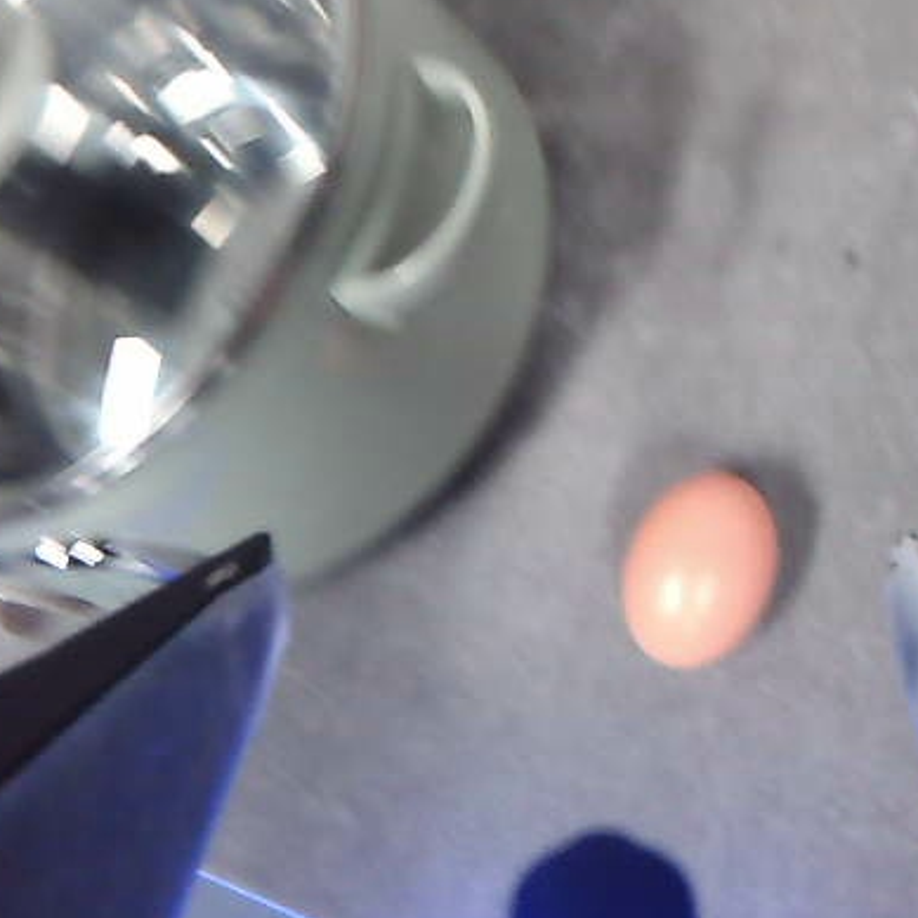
The true width of the egg at (702, 558) is 5 centimeters.
